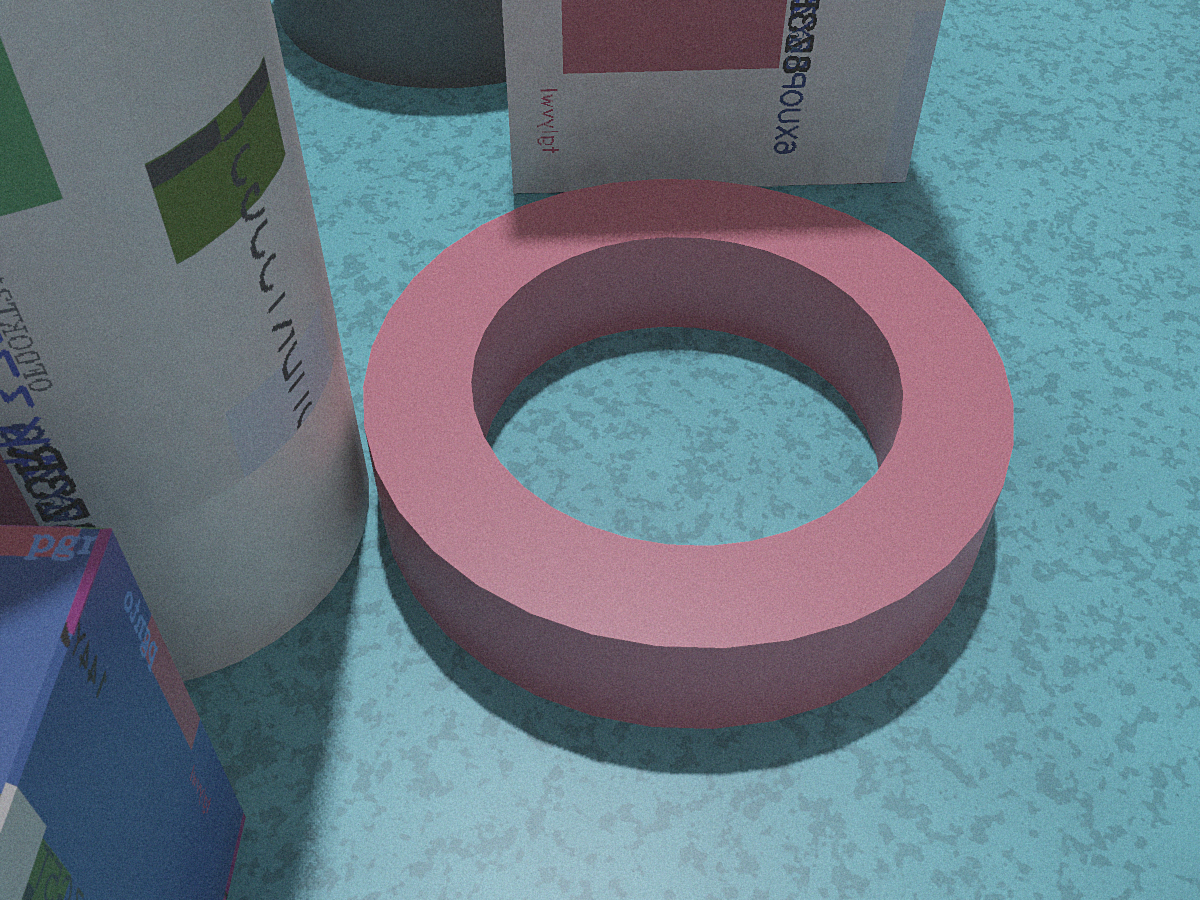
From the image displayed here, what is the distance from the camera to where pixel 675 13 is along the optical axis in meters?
0.264

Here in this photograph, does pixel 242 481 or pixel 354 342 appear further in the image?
pixel 354 342

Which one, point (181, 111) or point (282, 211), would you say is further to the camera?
point (282, 211)

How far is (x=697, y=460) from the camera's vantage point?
0.243 m

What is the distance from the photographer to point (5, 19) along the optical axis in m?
0.126

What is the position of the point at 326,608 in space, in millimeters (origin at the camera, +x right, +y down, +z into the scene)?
(-48, 28, 221)

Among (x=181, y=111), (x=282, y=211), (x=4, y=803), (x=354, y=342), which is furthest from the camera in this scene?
(x=354, y=342)

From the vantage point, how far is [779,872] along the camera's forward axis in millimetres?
190

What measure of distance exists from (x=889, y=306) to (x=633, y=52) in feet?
0.269

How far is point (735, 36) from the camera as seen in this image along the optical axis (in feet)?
0.883

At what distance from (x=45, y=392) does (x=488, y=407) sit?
0.098 meters

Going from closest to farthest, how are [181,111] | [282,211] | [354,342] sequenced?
1. [181,111]
2. [282,211]
3. [354,342]

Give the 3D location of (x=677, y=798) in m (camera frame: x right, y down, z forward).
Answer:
(0.012, 0.054, 0.197)

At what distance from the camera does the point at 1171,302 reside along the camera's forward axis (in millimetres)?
274

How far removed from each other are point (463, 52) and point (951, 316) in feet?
0.494

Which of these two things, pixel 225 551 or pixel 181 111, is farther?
pixel 225 551

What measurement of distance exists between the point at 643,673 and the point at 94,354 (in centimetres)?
9.1

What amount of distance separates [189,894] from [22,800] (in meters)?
0.055

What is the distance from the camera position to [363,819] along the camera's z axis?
0.195 m

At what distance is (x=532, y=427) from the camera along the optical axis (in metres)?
0.249

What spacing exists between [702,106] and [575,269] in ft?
0.194

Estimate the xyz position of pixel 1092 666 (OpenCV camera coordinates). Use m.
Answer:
(0.083, 0.036, 0.213)

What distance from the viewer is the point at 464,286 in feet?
0.788
